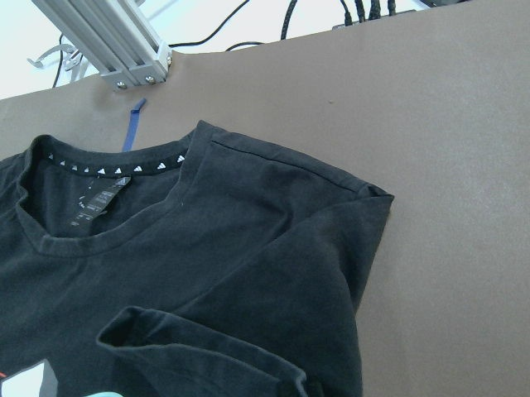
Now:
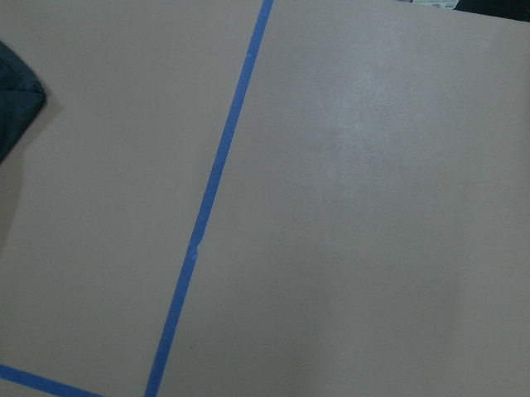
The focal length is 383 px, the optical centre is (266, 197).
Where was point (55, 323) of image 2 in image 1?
out of view
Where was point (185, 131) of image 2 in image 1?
out of view
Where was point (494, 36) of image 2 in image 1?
out of view
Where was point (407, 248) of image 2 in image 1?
out of view
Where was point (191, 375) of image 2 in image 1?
out of view
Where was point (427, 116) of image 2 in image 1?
out of view
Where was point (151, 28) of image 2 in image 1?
[495, 75]
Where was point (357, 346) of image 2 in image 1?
out of view
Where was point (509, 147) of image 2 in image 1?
out of view
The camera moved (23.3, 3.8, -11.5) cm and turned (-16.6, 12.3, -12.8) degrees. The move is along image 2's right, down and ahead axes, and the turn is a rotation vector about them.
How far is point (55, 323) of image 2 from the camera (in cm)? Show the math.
Match in image 1: out of view, so can't triangulate
Depth by eye ~ 31.2 cm
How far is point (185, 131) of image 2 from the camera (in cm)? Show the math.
Match in image 1: out of view, so can't triangulate
Depth by eye ~ 34.5 cm
